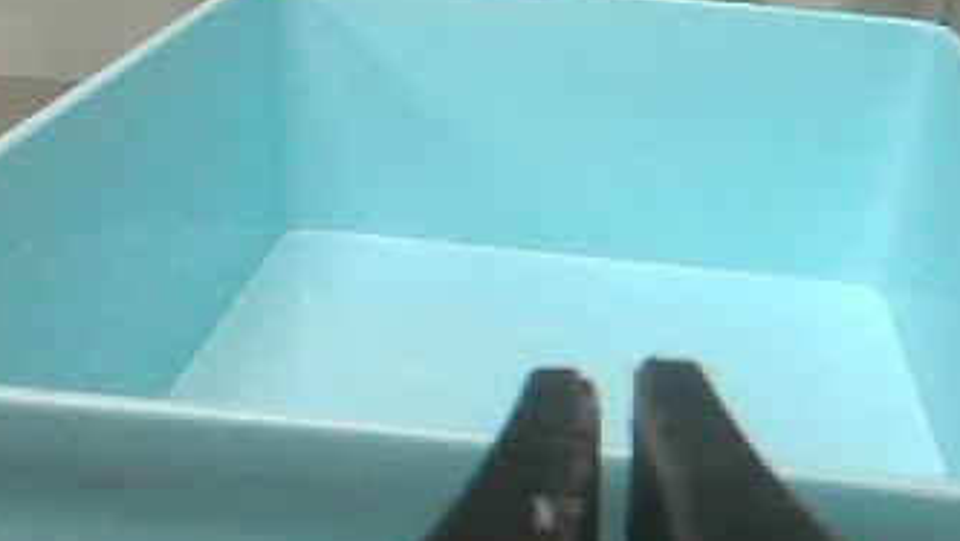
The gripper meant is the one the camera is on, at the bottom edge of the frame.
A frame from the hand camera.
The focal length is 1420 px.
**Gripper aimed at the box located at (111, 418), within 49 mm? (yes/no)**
No

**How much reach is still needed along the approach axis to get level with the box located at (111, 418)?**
7.7 cm more.

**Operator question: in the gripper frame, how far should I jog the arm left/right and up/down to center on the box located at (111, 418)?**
It's 6.9 cm left and 3.6 cm down.

